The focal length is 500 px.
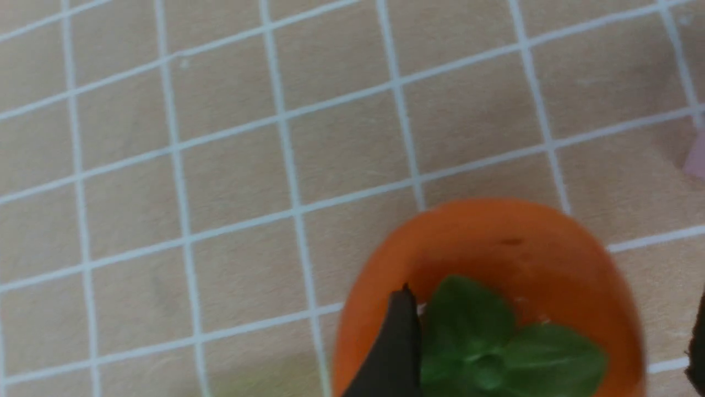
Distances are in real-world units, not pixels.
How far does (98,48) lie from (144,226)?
94mm

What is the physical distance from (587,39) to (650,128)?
0.135 feet

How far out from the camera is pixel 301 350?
0.665ft

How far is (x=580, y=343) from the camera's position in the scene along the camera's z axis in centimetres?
11.6

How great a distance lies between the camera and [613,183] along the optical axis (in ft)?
0.60

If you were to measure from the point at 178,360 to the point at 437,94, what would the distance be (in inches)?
6.12

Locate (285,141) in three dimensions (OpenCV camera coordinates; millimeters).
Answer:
(-34, -28, 216)

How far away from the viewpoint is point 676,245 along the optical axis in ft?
0.58

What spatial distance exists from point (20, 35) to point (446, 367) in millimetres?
275

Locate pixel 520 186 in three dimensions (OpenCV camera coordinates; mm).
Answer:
(60, -8, 191)

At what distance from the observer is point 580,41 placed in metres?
0.19

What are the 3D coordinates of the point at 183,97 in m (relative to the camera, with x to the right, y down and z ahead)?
(-0.083, -0.051, 0.232)

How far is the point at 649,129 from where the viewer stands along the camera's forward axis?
7.16 inches

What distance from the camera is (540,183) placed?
18.9 cm

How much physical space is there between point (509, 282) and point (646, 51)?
0.12m

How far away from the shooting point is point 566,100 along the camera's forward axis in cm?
19.0

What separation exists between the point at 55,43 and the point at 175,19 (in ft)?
0.23

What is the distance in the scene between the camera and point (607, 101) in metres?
0.19
